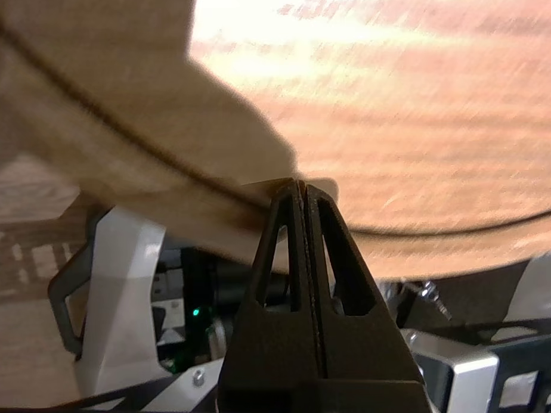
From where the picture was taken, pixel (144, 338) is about 59.1 cm away.
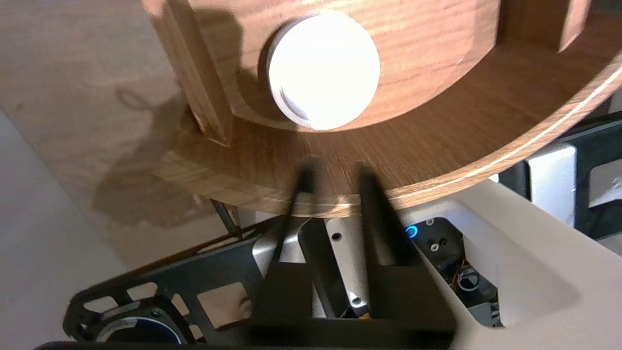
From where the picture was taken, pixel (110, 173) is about 81.6 cm away.
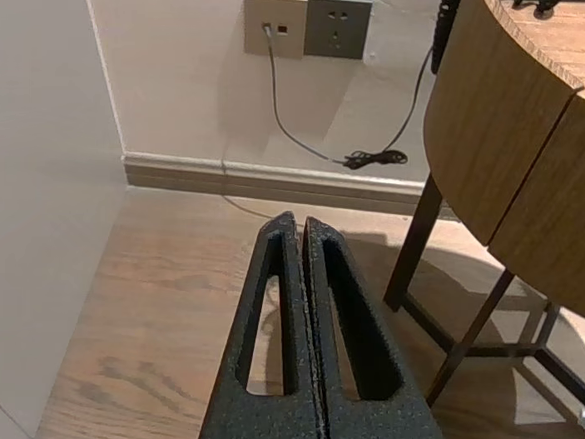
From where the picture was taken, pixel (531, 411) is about 87.7 cm away.
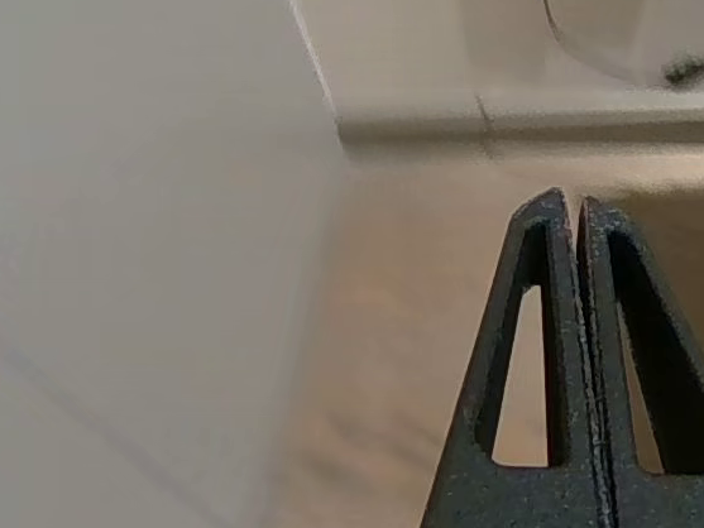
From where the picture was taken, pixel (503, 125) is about 111.5 cm away.
